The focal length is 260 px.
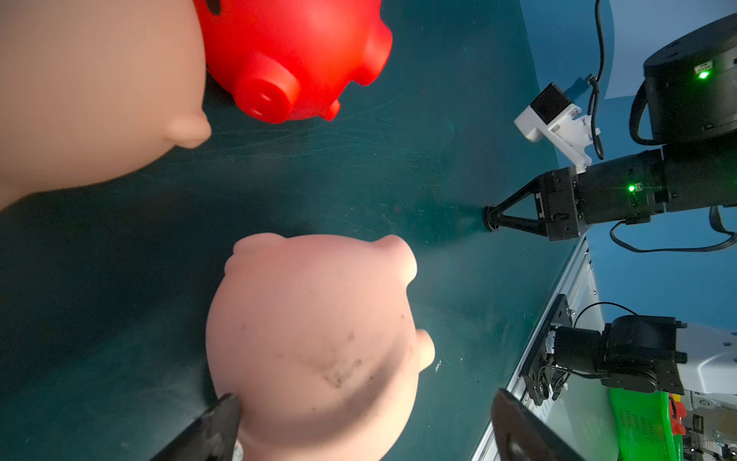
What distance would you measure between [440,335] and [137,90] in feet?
0.93

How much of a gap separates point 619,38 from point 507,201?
0.36m

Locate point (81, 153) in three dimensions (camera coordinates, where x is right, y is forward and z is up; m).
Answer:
(-0.096, 0.087, 0.028)

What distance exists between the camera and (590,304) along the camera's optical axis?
0.57m

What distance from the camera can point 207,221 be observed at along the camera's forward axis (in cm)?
15.4

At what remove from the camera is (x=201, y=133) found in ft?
0.38

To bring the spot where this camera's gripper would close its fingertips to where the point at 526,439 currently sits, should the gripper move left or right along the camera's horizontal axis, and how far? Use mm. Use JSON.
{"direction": "right", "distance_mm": 45}

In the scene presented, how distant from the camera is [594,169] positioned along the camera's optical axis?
0.26m

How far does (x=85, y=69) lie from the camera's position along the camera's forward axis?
0.253 feet

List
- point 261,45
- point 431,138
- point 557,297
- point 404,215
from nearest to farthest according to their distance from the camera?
point 261,45
point 404,215
point 431,138
point 557,297

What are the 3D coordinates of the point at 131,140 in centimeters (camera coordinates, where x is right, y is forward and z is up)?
(-8.7, 9.5, 3.5)

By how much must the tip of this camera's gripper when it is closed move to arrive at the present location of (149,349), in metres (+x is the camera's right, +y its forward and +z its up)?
(-0.114, 0.041, -0.004)

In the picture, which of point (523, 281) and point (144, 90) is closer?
point (144, 90)

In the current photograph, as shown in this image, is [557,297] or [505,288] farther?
[557,297]

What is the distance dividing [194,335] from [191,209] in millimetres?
68

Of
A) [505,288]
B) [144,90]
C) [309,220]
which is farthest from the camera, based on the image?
[505,288]

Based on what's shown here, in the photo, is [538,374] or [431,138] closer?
[431,138]

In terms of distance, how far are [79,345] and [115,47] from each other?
0.12 meters

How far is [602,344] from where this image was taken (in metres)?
0.37

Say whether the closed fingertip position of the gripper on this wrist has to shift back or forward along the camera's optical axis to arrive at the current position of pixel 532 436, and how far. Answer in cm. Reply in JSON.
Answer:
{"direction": "back", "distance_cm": 2.5}

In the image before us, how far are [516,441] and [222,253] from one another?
0.16m

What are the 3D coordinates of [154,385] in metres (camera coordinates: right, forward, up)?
(-0.112, 0.137, -0.072)

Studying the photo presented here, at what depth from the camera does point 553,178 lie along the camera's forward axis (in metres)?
0.27

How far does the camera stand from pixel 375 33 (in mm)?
134

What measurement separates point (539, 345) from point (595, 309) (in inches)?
12.77

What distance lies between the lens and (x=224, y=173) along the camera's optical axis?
16.1 centimetres

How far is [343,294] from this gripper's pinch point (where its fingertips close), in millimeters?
32
